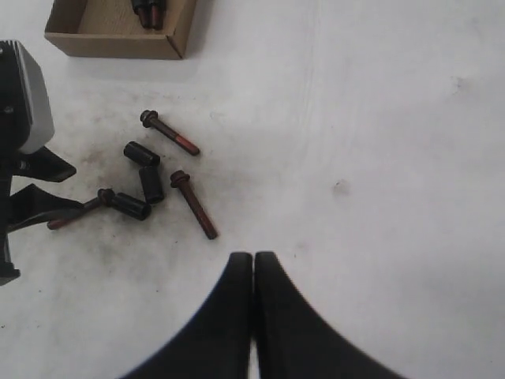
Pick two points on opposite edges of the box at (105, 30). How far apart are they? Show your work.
Real size ≈ 16.6 cm
Opposite edges: (45, 30), (189, 30)
Apparent size = 189 - 45 = 144 px
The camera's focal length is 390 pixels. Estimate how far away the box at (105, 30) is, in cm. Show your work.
Distance = focal length × real size / apparent size = 390 × 16.6 / 144 = 45.0 cm
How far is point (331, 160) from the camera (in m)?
0.366
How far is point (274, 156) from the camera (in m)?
0.379
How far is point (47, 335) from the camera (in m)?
0.366
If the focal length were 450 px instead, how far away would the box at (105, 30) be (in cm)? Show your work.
Distance = focal length × real size / apparent size = 450 × 16.6 / 144 = 51.9 cm
